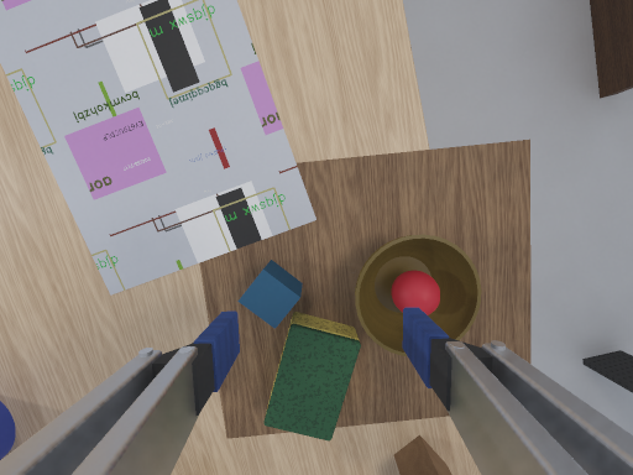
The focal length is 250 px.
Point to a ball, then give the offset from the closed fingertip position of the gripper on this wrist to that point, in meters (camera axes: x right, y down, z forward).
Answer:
(416, 292), offset (0.077, -0.006, 0.065)

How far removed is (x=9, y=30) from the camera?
0.702ft

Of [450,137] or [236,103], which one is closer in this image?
[236,103]

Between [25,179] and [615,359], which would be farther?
[615,359]

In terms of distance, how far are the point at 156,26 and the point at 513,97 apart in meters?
1.419

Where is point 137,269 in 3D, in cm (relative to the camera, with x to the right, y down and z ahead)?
(-16.9, 3.0, 23.8)

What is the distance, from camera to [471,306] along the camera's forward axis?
8.30 inches

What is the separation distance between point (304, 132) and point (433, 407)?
30.0 cm

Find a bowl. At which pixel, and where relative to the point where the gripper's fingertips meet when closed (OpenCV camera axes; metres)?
(429,260), offset (0.102, -0.029, 0.096)

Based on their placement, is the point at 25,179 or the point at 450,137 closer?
the point at 25,179

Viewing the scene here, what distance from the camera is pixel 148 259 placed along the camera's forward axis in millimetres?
237

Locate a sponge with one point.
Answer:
(312,376)

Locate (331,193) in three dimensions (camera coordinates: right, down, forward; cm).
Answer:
(1.4, -4.1, 23.3)

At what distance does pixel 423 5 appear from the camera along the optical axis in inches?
41.96

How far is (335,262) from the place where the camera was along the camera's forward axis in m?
0.240

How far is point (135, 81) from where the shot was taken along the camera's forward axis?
0.721 feet

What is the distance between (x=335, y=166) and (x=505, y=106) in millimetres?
1311

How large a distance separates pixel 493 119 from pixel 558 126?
295mm

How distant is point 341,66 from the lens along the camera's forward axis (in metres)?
0.221

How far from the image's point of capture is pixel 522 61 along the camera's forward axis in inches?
43.12

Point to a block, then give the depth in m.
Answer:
(272, 293), 0.202 m
